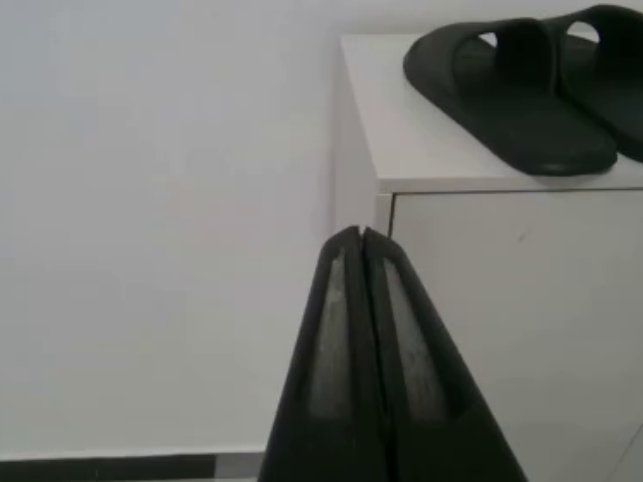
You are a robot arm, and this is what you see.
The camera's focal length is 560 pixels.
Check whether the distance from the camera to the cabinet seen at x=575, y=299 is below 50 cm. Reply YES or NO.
YES

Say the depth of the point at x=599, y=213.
28.5 cm

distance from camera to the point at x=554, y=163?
26.2 cm

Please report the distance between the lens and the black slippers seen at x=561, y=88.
33.1 cm

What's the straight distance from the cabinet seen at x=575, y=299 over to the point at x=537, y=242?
5.4 cm

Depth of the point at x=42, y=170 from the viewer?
50.3 cm

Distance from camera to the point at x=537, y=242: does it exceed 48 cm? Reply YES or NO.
NO

